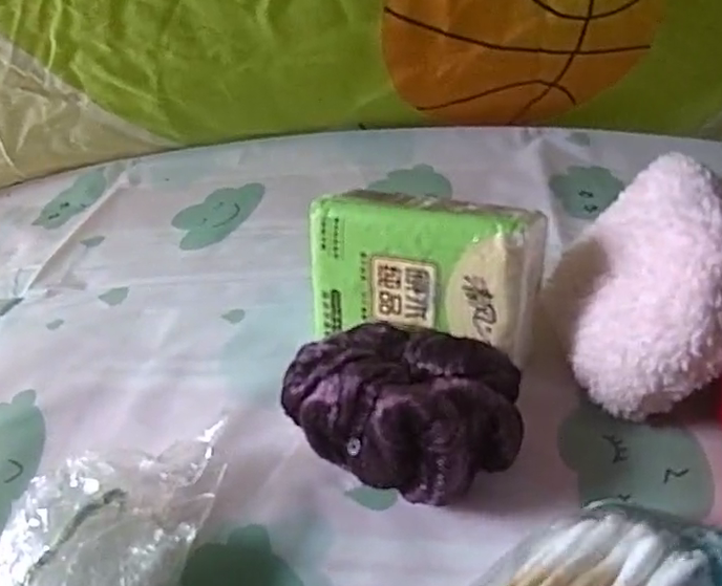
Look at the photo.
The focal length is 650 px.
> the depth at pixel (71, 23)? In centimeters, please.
31.9 cm
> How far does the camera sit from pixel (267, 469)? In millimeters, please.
180 mm
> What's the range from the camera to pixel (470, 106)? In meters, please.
0.354 m
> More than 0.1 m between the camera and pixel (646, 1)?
yes
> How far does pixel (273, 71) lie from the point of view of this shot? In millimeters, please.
343 mm
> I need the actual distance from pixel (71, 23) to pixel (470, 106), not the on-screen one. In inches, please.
9.2 in
